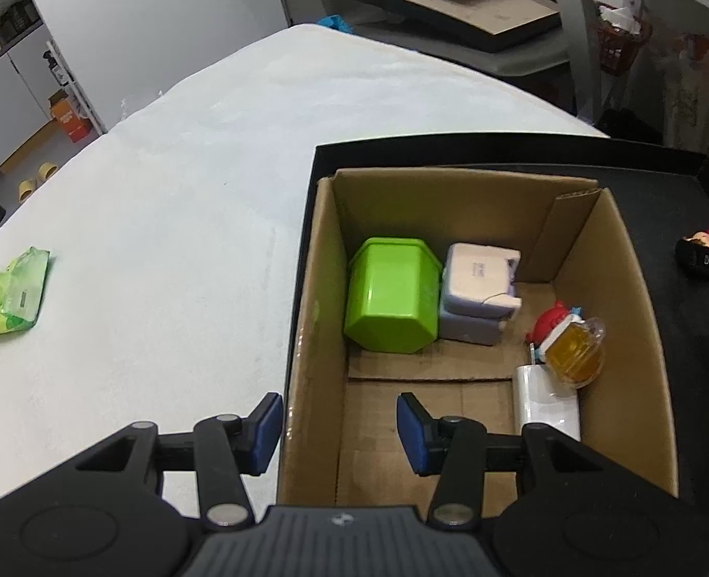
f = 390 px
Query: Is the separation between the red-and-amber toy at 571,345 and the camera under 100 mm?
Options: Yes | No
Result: No
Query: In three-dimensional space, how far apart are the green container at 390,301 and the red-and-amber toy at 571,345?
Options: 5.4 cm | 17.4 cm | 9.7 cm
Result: 9.7 cm
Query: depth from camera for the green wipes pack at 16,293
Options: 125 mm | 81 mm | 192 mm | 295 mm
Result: 295 mm
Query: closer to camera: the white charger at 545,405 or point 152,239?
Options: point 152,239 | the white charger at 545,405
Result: the white charger at 545,405
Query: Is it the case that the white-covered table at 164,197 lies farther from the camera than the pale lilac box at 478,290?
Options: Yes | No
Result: Yes
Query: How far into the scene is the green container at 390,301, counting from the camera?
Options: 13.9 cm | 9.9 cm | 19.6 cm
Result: 19.6 cm
